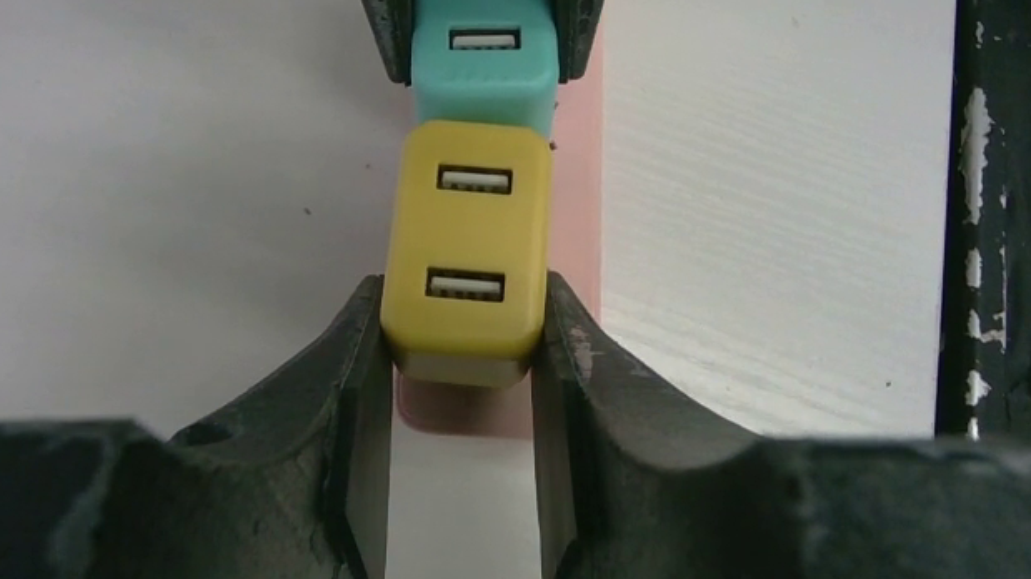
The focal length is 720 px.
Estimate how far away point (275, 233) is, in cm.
18.9
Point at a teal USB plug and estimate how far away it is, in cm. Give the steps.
Position in the image: (487, 30)
Edges: (415, 26), (555, 26)
Apparent span = 555 - 415 = 140 px
True span: about 2.4 cm
Distance = focal length * true span / apparent span = 720 * 2.4 / 140 = 12.3 cm
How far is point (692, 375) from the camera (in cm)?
18.3
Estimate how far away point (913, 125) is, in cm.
21.7
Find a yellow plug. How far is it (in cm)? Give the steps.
Position in the image: (467, 258)
Edges: (456, 383), (478, 123)
Apparent span = sqrt((478 - 456)^2 + (383 - 123)^2) = 261 px
True span: about 4.3 cm
Distance = focal length * true span / apparent span = 720 * 4.3 / 261 = 11.9 cm
